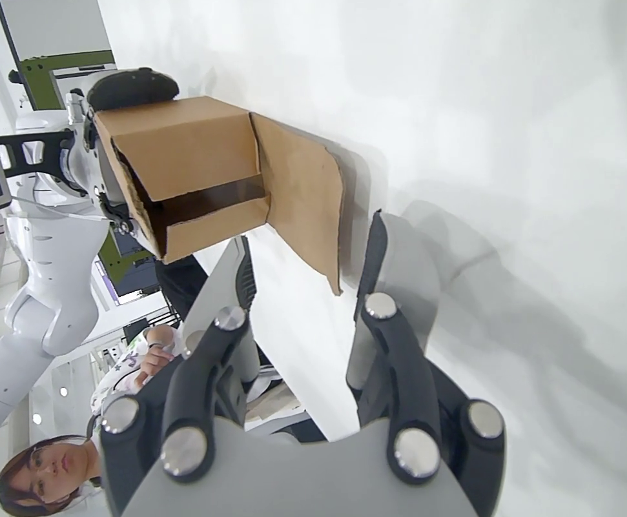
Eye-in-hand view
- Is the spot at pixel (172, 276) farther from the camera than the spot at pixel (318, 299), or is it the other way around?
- The spot at pixel (172, 276).
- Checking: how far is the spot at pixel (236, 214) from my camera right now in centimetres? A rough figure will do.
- 20 cm.
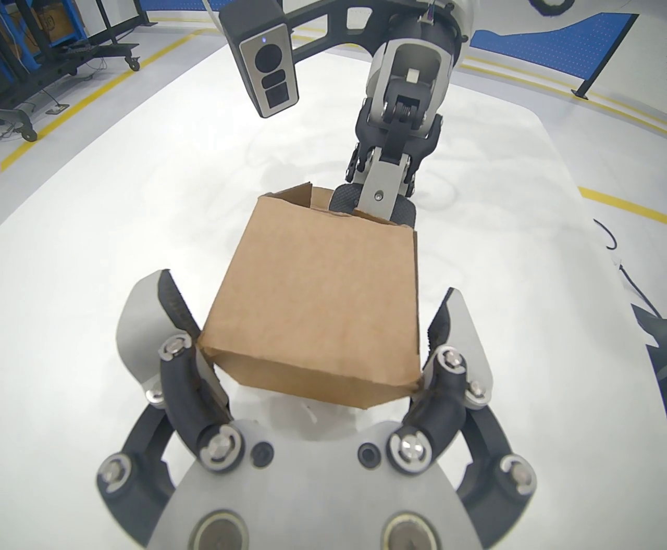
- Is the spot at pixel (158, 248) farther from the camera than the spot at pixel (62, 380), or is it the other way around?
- The spot at pixel (158, 248).
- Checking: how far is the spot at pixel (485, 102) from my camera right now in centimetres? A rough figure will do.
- 42 cm.
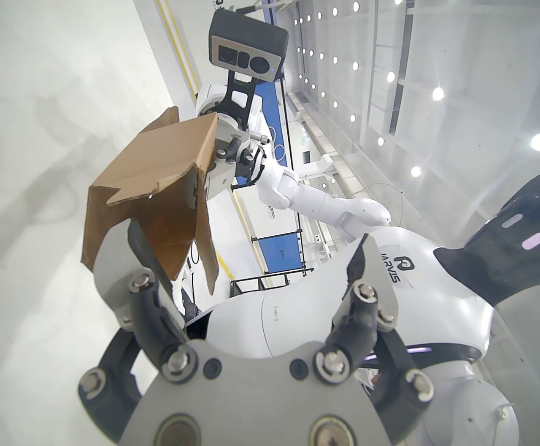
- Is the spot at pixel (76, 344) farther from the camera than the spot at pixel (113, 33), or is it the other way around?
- The spot at pixel (113, 33).
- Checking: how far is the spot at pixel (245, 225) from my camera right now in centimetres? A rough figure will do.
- 401 cm.
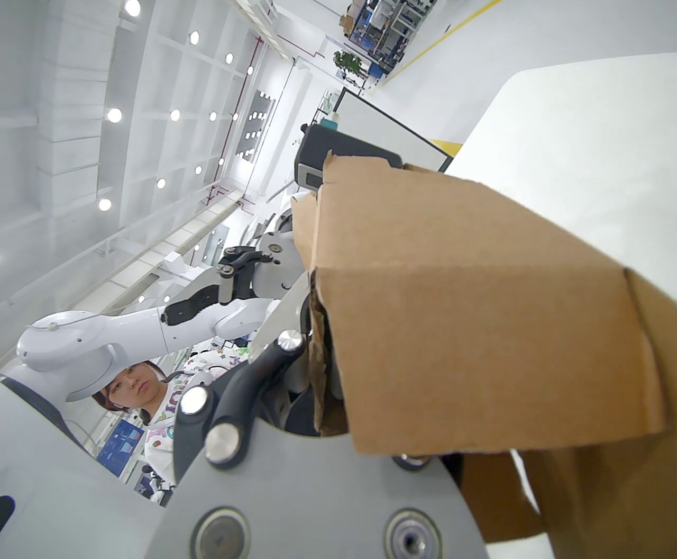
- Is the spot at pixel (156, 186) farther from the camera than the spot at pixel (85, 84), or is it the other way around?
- The spot at pixel (156, 186).
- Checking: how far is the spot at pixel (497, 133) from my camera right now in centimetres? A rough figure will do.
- 38 cm.
